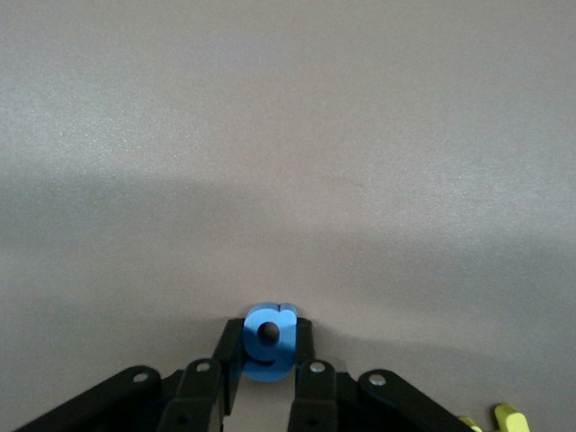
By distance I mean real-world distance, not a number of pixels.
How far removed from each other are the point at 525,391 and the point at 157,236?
0.18 metres

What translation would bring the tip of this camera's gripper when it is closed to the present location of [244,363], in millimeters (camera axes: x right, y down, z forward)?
(-10, 0, -14)

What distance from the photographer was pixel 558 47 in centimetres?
15.0

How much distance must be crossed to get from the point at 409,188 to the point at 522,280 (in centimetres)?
6.7

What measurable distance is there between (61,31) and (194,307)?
13.3 centimetres

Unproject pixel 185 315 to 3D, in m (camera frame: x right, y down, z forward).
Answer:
(-0.047, 0.043, 0.156)

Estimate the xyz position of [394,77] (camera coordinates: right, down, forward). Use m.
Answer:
(0.045, -0.062, 0.150)

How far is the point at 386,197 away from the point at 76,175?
0.14 m

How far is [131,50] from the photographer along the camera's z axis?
0.15m

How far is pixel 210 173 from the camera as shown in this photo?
0.15 m

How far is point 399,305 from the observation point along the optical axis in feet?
0.51

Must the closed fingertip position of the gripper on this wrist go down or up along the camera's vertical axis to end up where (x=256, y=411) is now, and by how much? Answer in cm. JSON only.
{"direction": "down", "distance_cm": 2.6}

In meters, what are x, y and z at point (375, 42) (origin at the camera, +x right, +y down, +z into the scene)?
(0.037, -0.076, 0.150)

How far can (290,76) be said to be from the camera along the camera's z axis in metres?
0.15

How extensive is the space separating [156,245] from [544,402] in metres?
0.19

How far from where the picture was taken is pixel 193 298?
15.6 centimetres

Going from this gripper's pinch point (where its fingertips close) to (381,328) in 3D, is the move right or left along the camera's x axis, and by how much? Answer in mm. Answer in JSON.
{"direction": "right", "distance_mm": 51}

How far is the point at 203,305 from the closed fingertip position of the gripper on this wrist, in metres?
0.04

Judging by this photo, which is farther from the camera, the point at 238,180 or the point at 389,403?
the point at 238,180

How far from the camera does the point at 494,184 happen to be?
15.4 cm

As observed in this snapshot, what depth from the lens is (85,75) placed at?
0.15 meters

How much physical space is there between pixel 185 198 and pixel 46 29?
0.09 m

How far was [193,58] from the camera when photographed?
14.9 cm

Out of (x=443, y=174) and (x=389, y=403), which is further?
(x=443, y=174)

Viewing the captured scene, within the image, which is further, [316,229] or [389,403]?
[316,229]
